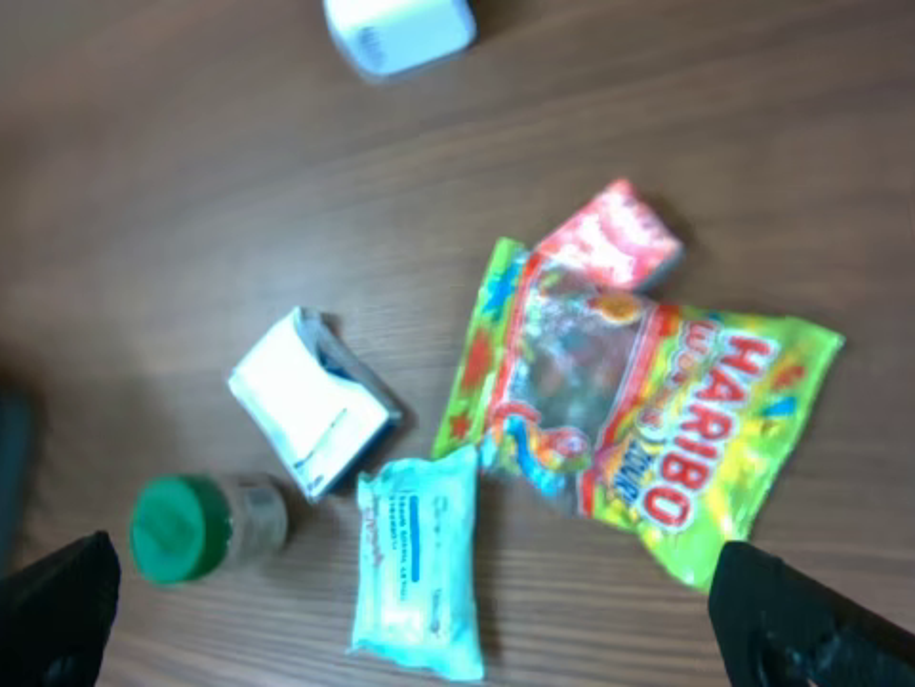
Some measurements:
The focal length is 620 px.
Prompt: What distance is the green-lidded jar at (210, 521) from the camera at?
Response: The camera is 36.8 cm from the green-lidded jar at (210, 521).

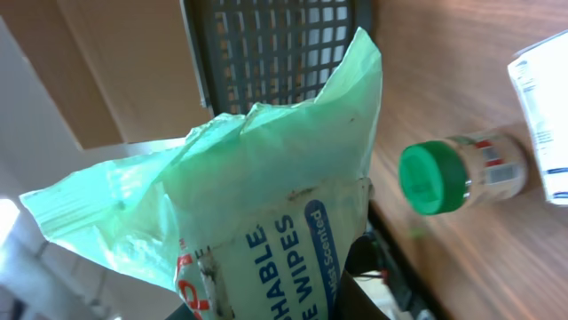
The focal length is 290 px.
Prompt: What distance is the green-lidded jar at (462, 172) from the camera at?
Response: The camera is 23.0 cm from the green-lidded jar at (462, 172).

